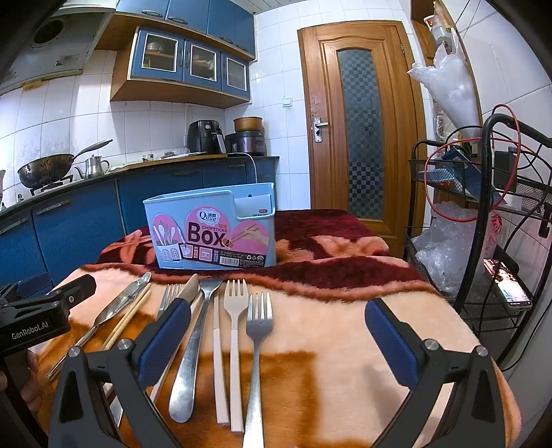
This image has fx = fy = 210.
distance from the spot at pixel column 378, row 132 to the spot at pixel column 140, row 148 (centimetres) = 157.9
viewer distance to the spot at pixel column 329, row 63 (centimetres) = 107.6
the spot at pixel column 178, row 379–the spot at pixel column 380, row 231 distance (centimetres) = 152.0
the spot at pixel column 140, row 148 distance to camera (centimetres) = 107.5
distance camera to the spot at pixel column 440, row 183 (centimetres) = 30.7
depth of the spot at pixel column 378, row 132 (centimetres) = 116.4
